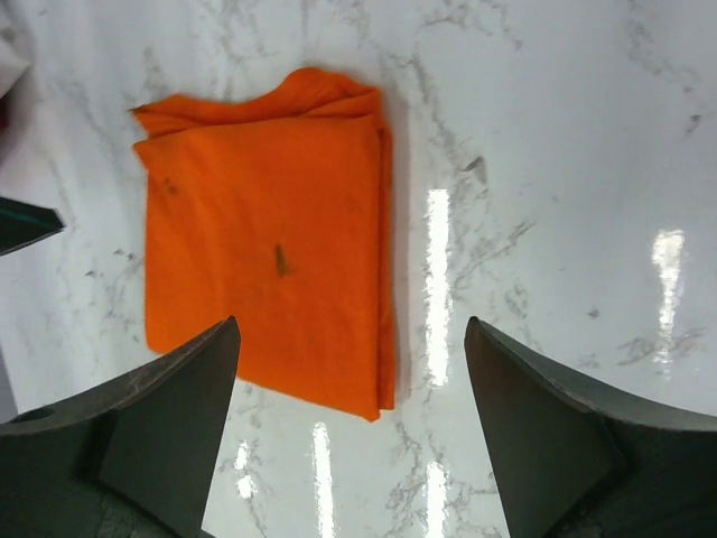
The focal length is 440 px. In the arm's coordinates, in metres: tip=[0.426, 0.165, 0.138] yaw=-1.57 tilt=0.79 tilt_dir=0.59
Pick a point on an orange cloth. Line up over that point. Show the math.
Orange cloth: at (270, 195)
Going straight down, the gripper lands at: (459, 261)
Error right in the picture ≈ -0.115 m
Error up in the picture ≈ 0.036 m
Picture right, in the arm's axes = (cos(yaw), sin(yaw)) = (cos(-1.57), sin(-1.57)) = (0.001, -1.000)
Picture up, in the arm's axes = (-sin(yaw), cos(yaw)) = (1.000, 0.001)
Move = error right · picture right + error up · picture up = -0.115 · (0.001, -1.000) + 0.036 · (1.000, 0.001) = (0.036, 0.115) m
New position = tip + move = (0.426, 0.165) + (0.036, 0.115) = (0.462, 0.280) m
Length of the move = √(0.036² + 0.115²) = 0.121 m
Lined up before moving (within 0.02 m)? 0.121 ≥ 0.02, so no
